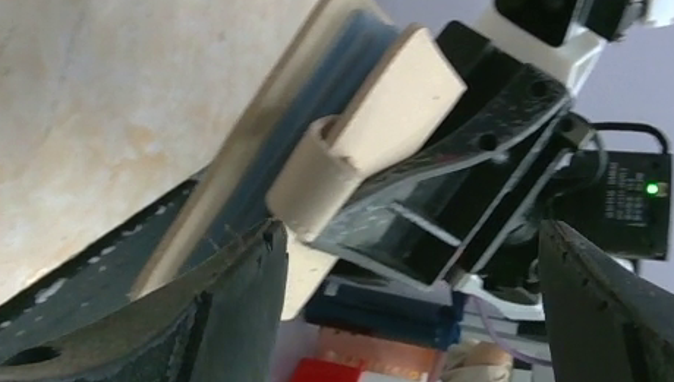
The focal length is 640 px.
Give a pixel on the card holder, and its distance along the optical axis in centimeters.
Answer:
(365,113), 17.0 centimeters

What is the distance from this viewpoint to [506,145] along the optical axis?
0.233 metres

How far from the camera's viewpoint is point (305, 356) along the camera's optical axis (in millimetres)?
830

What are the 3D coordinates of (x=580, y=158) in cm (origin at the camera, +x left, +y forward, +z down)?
(-12.4, 30.9, -1.6)

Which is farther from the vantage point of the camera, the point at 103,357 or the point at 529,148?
the point at 529,148

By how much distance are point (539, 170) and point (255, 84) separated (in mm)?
294

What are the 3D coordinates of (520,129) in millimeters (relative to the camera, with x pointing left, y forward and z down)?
(-71, 236, -24)

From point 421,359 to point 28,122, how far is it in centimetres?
63.4

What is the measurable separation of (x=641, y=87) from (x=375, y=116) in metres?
0.602

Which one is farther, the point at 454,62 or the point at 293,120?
the point at 454,62

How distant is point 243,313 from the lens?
0.379 ft

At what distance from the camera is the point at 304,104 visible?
17.6cm

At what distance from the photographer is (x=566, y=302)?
11.9 cm

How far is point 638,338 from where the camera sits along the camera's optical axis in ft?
0.265

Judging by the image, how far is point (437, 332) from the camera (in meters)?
0.765

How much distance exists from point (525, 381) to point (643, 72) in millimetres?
509

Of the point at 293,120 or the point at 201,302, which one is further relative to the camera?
the point at 293,120

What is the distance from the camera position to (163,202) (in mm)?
390
